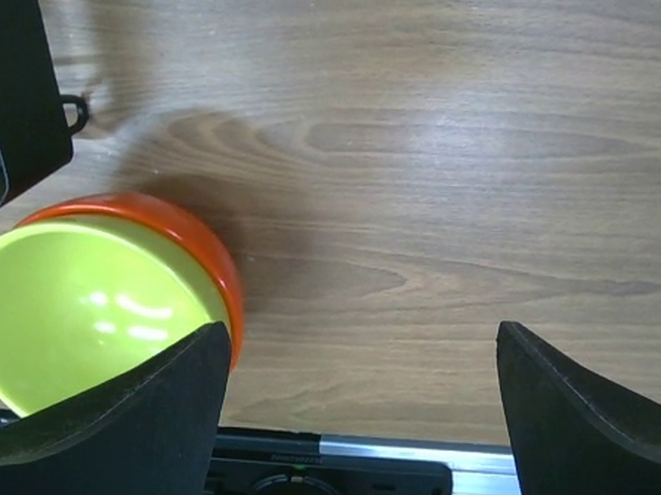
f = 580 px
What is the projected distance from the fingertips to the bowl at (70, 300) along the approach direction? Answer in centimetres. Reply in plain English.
7.8 cm.
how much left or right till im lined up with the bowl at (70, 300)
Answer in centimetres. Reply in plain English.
Just about 13.9 cm left.
